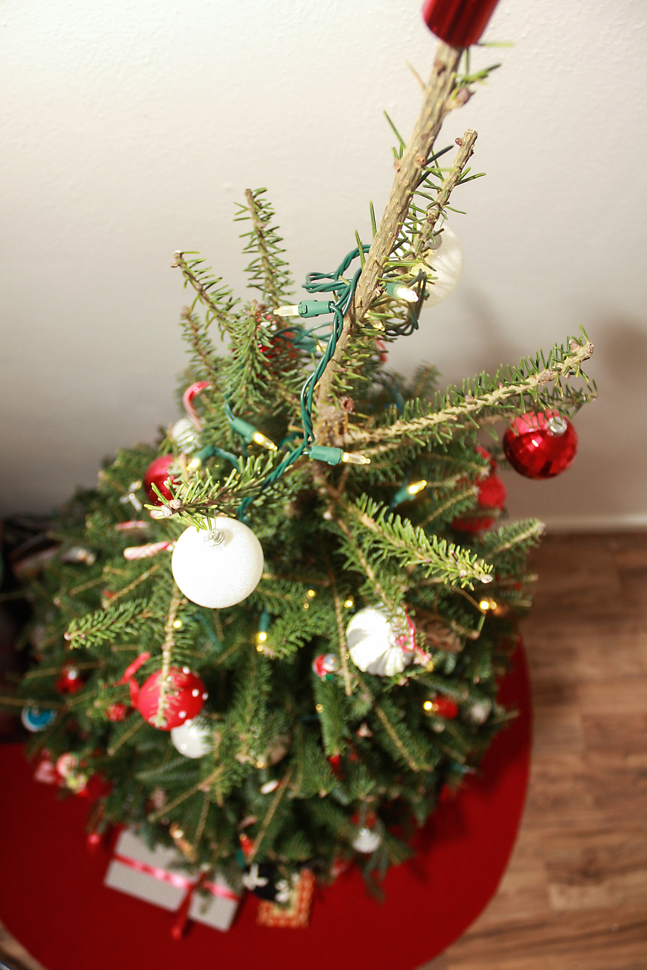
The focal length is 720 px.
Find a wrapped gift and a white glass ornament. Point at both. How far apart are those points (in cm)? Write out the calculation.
Wrapped gift: at (170, 884), depth ≈ 118.2 cm
White glass ornament: at (217, 563), depth ≈ 50.8 cm
Gap across the image ≈ 62.3 cm
Depth gap = 118.2 − 50.8 = 67.4 cm
Straight-line distance = √(gap across the image² + depth gap²) = √(62.3² + 67.4²) = 91.8 cm
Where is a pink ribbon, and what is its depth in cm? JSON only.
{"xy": [175, 878], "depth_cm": 118.1}
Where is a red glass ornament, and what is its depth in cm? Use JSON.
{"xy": [540, 444], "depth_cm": 62.6}
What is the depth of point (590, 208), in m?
0.771
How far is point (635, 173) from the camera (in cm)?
73.0
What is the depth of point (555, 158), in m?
0.717
